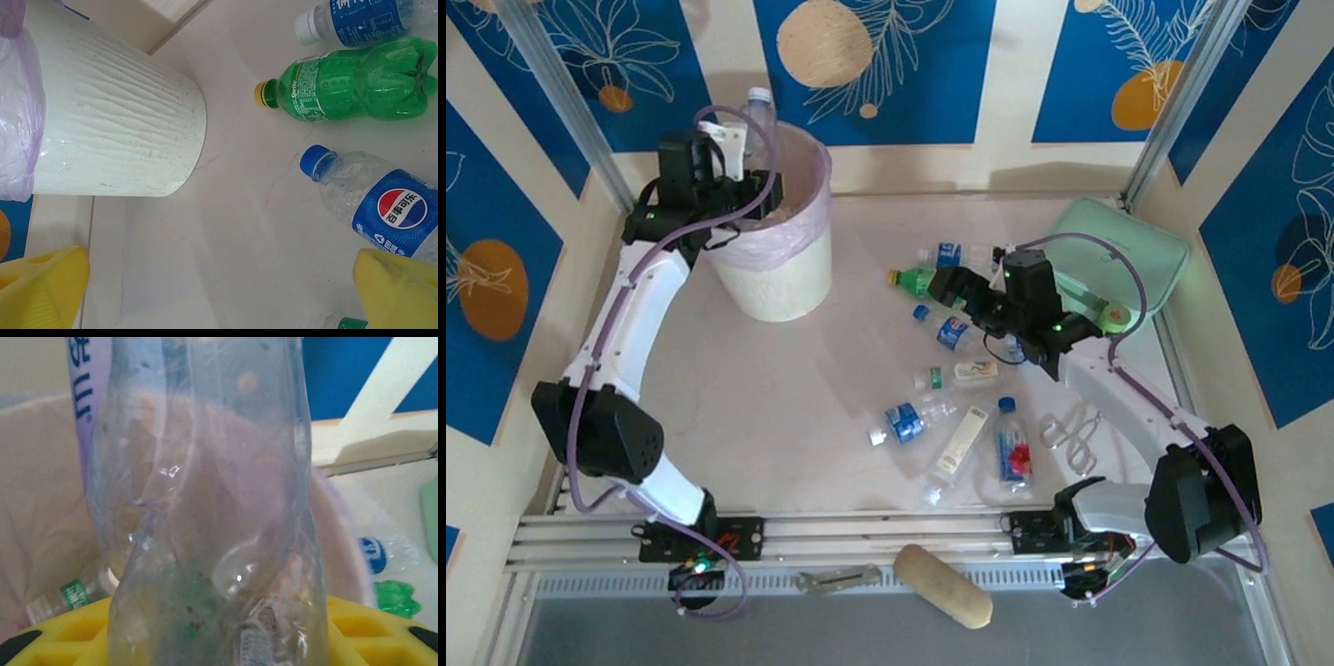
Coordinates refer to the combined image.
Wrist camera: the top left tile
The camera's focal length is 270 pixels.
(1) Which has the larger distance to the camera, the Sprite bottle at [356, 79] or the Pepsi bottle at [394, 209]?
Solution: Sprite bottle
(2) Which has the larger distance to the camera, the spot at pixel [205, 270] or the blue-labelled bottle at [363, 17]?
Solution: spot at pixel [205, 270]
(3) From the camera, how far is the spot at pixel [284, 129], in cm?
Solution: 31.2
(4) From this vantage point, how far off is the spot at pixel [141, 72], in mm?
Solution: 341
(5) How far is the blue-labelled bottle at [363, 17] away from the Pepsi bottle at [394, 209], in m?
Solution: 0.153
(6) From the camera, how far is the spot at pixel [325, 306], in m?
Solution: 0.245
